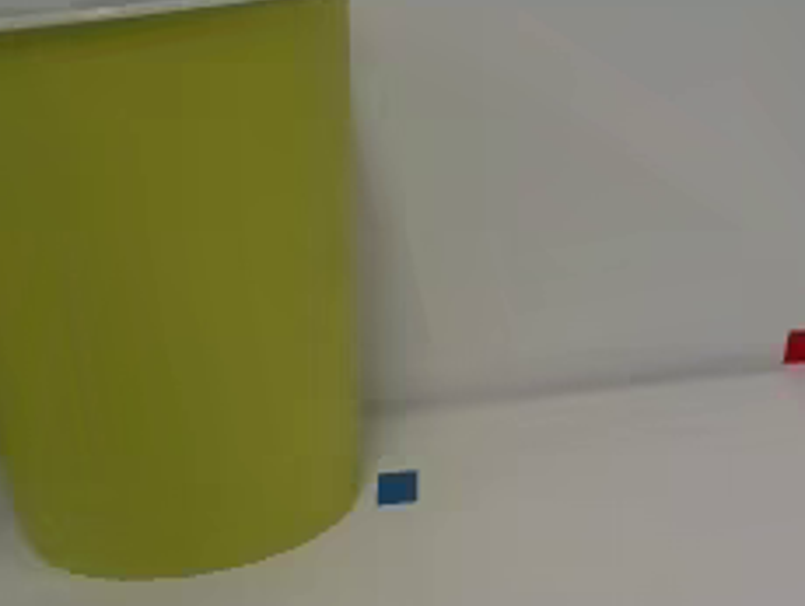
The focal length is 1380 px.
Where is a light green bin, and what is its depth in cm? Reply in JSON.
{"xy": [148, 271], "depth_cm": 52.3}
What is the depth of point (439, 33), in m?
0.666
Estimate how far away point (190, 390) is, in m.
0.549
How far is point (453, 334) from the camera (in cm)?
73.5
